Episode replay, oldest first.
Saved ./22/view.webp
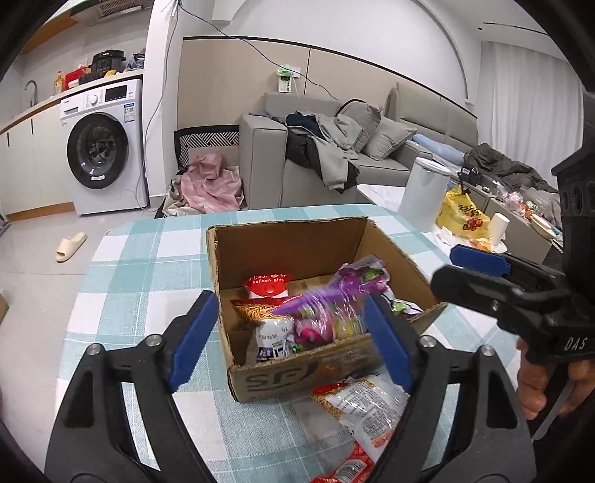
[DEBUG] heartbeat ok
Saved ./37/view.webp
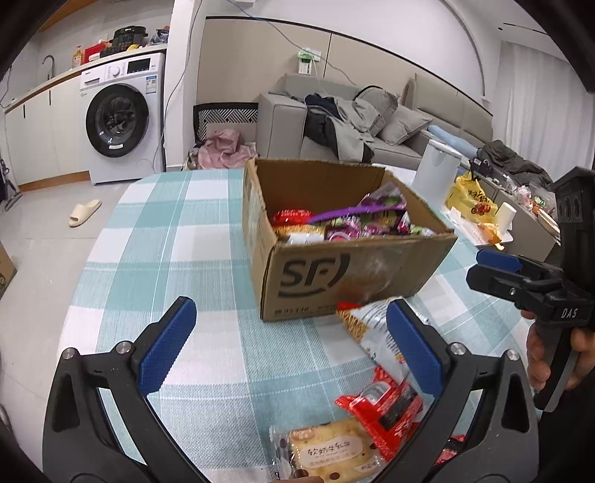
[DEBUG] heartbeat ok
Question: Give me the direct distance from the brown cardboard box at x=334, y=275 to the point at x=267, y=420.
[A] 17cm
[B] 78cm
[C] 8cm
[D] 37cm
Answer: [A]

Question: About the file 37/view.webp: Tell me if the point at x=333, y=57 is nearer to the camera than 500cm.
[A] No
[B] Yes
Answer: [B]

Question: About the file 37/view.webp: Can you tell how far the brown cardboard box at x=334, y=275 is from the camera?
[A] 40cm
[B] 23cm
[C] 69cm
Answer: [B]

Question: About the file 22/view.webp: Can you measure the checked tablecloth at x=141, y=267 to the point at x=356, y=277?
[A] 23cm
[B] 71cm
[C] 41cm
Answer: [C]

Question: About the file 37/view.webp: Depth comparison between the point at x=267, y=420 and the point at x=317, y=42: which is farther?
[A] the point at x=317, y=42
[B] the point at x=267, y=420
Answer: [A]

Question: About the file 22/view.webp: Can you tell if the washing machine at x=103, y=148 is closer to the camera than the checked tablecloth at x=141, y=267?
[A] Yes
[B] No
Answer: [B]

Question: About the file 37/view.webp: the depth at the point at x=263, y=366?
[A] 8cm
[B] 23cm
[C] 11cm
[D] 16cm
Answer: [B]

